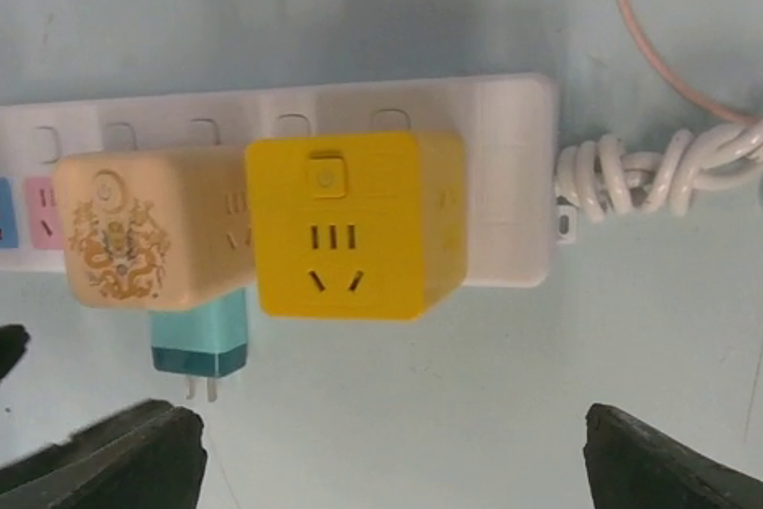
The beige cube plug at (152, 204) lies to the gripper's left.
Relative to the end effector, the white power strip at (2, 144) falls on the left.
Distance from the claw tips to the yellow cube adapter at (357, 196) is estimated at 0.09 m.
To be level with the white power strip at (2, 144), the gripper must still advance 0.20 m.
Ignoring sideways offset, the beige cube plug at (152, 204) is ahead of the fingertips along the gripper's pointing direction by 0.11 m.
